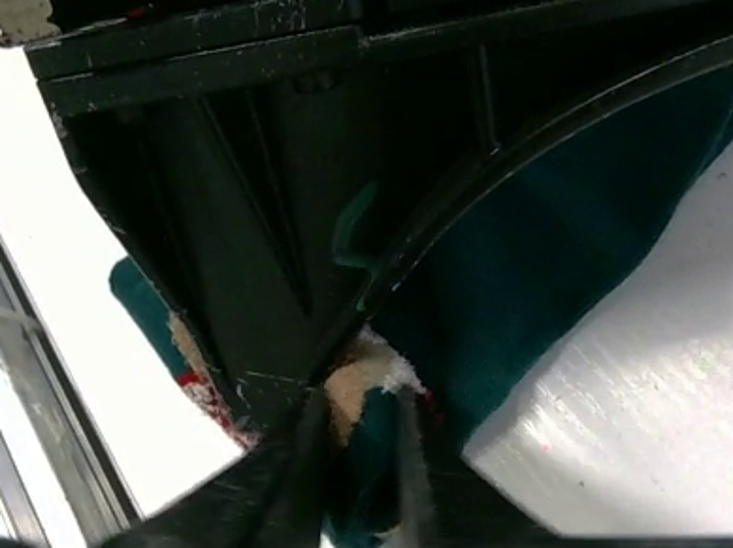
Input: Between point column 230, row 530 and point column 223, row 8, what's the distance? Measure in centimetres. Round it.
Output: 6
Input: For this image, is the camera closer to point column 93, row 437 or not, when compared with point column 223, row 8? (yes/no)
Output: No.
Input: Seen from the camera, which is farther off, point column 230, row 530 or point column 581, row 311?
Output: point column 581, row 311
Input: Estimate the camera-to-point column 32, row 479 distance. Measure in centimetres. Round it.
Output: 20
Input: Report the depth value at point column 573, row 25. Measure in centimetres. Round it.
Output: 9
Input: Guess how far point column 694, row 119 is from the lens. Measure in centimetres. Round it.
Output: 15
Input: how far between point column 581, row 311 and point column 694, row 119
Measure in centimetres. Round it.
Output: 5
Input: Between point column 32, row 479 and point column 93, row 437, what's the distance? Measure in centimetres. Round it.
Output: 2
